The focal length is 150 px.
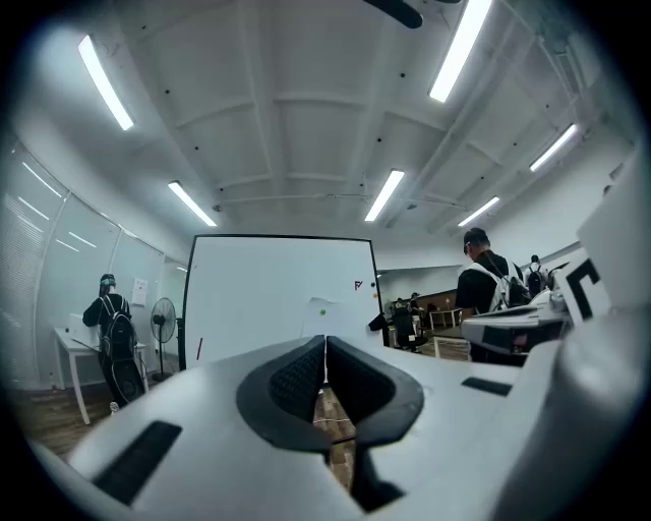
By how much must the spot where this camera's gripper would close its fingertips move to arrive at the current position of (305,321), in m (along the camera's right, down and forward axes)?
(-0.121, 0.296, 0.734)

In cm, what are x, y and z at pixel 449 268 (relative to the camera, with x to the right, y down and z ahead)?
(477.6, 29.9, 499.8)

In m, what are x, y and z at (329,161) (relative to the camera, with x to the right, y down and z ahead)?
(0.072, -1.943, 2.700)

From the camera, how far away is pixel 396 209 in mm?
3971

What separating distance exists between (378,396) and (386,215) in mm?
4794

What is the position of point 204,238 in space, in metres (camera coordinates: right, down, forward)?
(-0.788, -0.143, 0.851)

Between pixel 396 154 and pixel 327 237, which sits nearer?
pixel 327 237

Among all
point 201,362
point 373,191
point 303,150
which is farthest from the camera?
point 373,191

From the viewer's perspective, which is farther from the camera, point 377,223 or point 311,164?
point 377,223

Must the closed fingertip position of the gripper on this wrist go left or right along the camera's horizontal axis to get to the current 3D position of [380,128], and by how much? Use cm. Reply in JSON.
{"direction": "right", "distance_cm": 91.1}

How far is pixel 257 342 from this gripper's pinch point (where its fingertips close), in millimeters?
839

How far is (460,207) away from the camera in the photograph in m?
3.403

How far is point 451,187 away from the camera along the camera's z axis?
297.8 centimetres

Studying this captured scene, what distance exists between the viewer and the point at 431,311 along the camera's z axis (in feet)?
17.494

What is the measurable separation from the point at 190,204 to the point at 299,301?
9.150 ft

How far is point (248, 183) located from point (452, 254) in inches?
270.62

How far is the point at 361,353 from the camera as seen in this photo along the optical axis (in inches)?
3.16

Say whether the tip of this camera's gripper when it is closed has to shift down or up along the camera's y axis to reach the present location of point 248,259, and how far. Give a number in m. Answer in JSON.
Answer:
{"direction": "up", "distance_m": 0.056}

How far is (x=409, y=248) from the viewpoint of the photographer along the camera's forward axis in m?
4.737

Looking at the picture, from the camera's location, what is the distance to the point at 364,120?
1883 millimetres

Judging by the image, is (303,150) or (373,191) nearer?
(303,150)

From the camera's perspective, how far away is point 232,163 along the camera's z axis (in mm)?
2451

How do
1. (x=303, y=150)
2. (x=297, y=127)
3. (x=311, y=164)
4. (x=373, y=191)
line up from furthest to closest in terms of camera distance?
1. (x=373, y=191)
2. (x=311, y=164)
3. (x=303, y=150)
4. (x=297, y=127)

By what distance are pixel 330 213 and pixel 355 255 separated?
135.61 inches

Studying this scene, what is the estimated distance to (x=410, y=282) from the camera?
5.066 metres

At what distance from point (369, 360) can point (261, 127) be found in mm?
2929

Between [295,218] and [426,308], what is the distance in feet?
19.931
